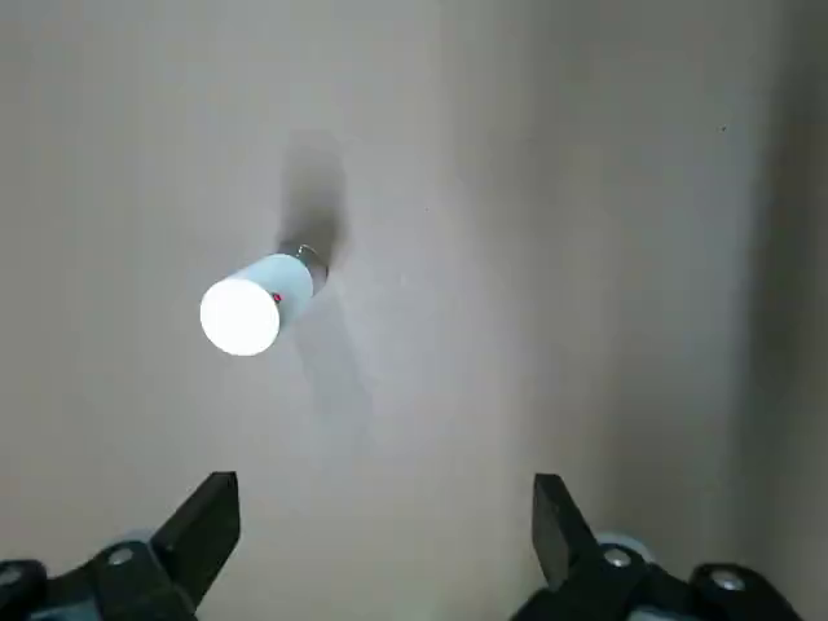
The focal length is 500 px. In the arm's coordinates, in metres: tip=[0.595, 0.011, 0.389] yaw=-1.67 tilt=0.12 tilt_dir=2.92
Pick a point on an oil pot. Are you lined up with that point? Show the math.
Oil pot: at (256, 304)
Spot straight below the gripper: (419, 275)
Offset right in the image ≈ -0.113 m
Offset up in the image ≈ 0.009 m, after correcting for the viewing angle (in raw pixels, the point is below the landing spot)
Image right, in the arm's axes = (cos(yaw), sin(yaw)) = (cos(-1.67), sin(-1.67)) = (-0.099, -0.995)
Image up, in the arm's axes = (-sin(yaw), cos(yaw)) = (0.995, -0.099)
Move = offset right · image right + offset up · image up = -0.113 · (-0.099, -0.995) + 0.009 · (0.995, -0.099) = (0.020, 0.112) m
Target = tip + move = (0.595, 0.011) + (0.020, 0.112) = (0.615, 0.123) m
Length of the move = √(0.020² + 0.112²) = 0.114 m
Lined up (within 0.02 m)? 0.114 ≥ 0.02, so no
